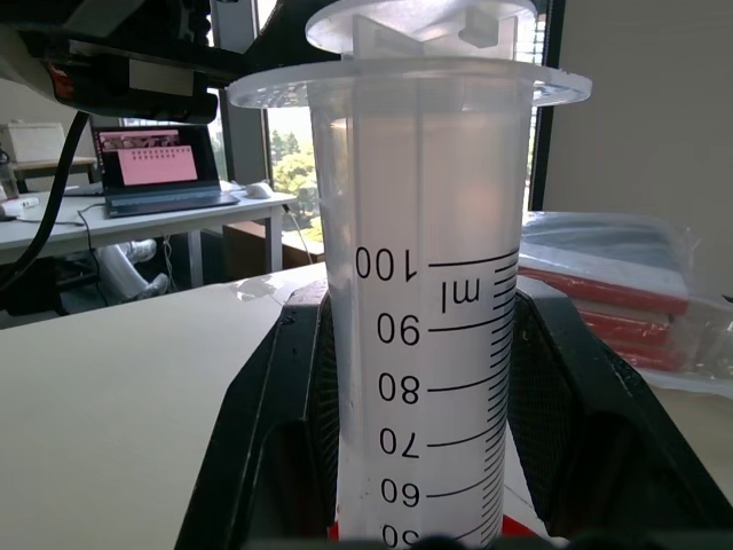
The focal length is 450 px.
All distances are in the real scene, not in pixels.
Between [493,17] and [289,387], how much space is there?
60 millimetres

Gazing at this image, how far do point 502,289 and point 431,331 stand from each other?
0.045 ft

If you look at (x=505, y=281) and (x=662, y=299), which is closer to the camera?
(x=505, y=281)

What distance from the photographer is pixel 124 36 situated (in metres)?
0.114

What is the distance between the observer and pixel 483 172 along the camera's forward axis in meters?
0.067

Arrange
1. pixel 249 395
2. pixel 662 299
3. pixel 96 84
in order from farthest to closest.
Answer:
pixel 662 299 → pixel 96 84 → pixel 249 395

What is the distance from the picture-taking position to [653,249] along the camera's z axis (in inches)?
17.32

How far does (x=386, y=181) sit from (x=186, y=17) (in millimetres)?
103

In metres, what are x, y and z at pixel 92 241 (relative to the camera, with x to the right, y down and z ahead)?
(-0.612, -0.076, 1.029)

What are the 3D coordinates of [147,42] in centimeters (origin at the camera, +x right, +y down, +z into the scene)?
(-5.6, -6.1, 11.9)

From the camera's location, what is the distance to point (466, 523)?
3.29 inches

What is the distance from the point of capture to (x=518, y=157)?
7.0 centimetres

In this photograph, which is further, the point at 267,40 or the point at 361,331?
the point at 267,40

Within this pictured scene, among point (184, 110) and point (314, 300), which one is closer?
point (314, 300)

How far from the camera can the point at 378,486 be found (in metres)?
0.082

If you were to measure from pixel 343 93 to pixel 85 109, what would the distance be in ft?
0.320

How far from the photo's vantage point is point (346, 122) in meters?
0.067

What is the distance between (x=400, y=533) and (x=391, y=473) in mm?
13

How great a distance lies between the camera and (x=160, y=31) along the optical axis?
124mm

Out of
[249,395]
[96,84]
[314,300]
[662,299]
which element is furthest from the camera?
[662,299]

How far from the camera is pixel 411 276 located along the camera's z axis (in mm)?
69

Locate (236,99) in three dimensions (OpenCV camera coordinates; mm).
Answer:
(-21, -29, 76)

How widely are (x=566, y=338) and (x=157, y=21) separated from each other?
0.131m
